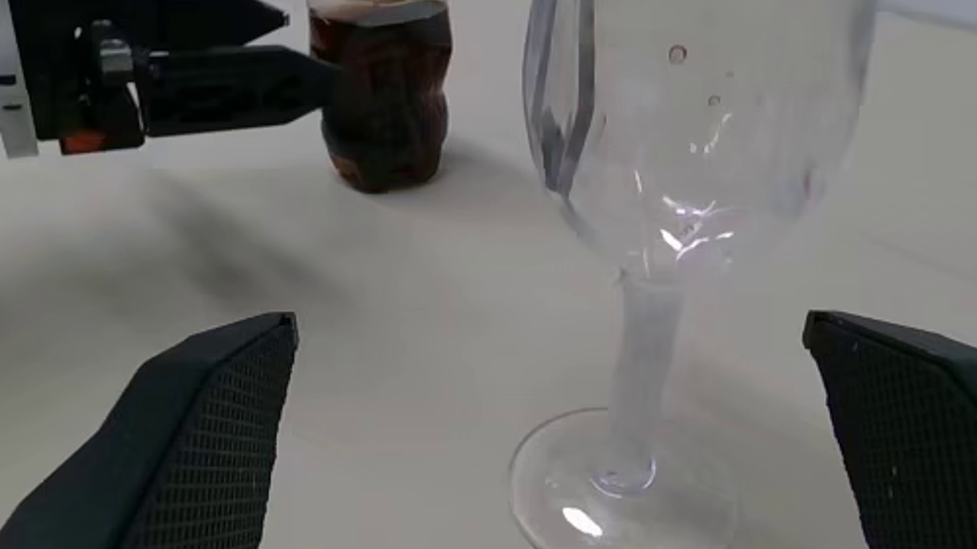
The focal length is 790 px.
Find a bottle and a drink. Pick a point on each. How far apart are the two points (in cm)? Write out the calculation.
Bottle: at (379, 22), depth ~ 36.0 cm
Drink: at (385, 126), depth ~ 38.8 cm
Offset across the image ~ 4.3 cm
Depth offset = 38.8 - 36.0 = 2.8 cm
Straight-line distance = sqrt(offset across the image**2 + depth offset**2) = sqrt(4.3**2 + 2.8**2) = 5.1 cm
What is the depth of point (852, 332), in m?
0.093
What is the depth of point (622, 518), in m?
0.241
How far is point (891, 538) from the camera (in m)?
0.083
